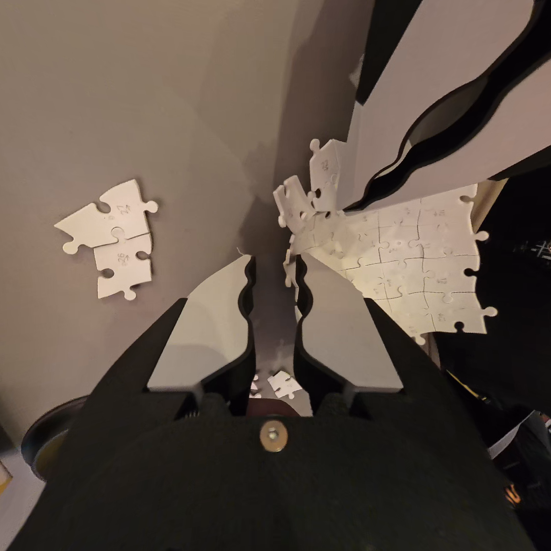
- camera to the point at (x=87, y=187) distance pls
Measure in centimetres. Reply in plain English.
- Looking through the camera, the point at (x=87, y=187) is about 10.6 centimetres away.
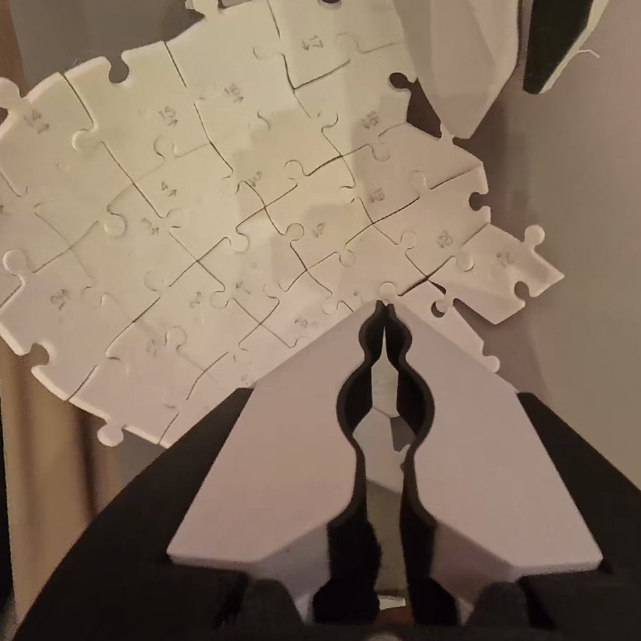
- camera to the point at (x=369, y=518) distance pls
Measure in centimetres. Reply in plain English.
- Looking through the camera, the point at (x=369, y=518) is about 15.3 centimetres away.
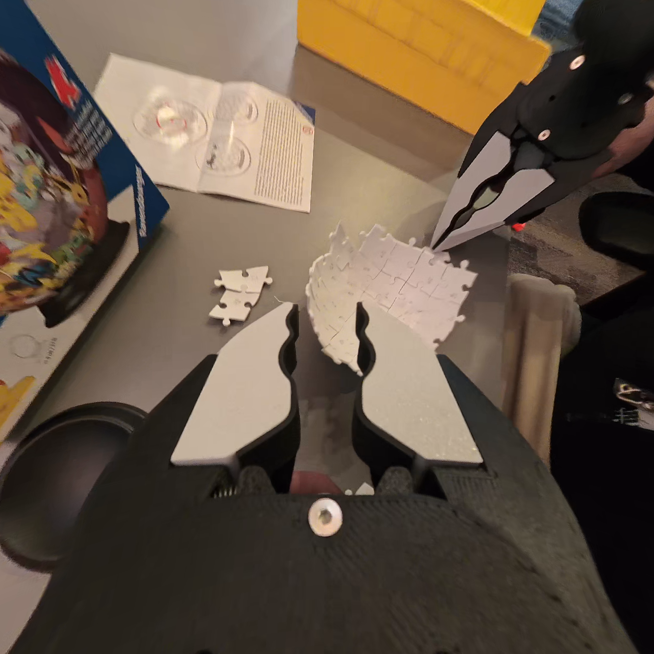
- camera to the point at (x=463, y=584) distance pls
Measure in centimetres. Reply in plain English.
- Looking through the camera, the point at (x=463, y=584) is about 4.1 centimetres away.
